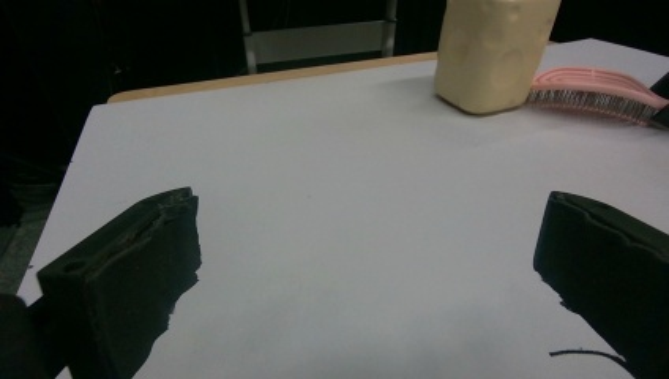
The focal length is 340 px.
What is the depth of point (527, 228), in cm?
22.4
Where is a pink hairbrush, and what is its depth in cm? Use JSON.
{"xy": [589, 90], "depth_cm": 34.3}
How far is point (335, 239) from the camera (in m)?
0.215
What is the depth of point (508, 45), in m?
0.311
